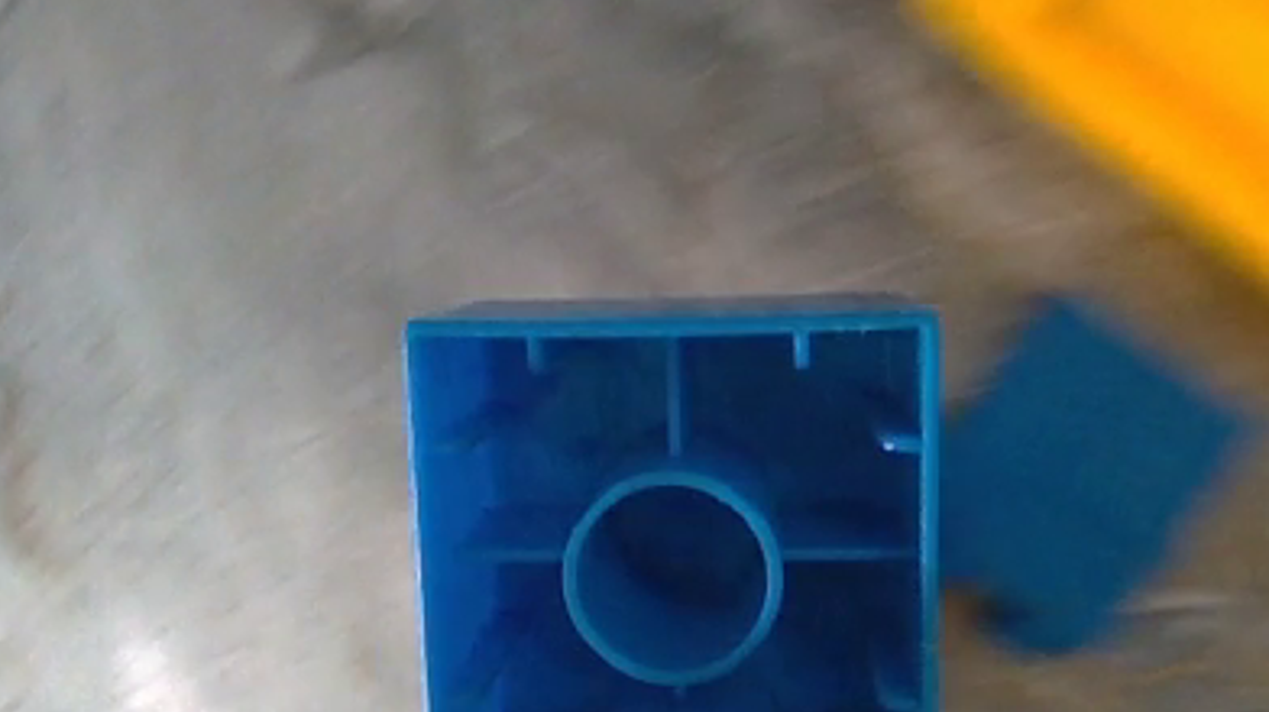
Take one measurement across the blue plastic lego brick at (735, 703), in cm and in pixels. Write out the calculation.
Real span: about 3.3 cm
Opposite edges: (428, 703), (937, 703)
Span in the image = 937 - 428 = 509 px
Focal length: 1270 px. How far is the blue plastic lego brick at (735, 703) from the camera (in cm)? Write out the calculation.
Depth = focal length * real span / span in the image = 1270 * 3.3 / 509 = 8.2 cm
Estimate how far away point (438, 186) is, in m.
0.197
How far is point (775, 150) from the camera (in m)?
0.190
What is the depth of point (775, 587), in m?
0.078
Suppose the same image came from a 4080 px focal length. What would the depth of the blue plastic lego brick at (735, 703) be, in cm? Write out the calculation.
Depth = focal length * real span / span in the image = 4080 * 3.3 / 509 = 26.5 cm
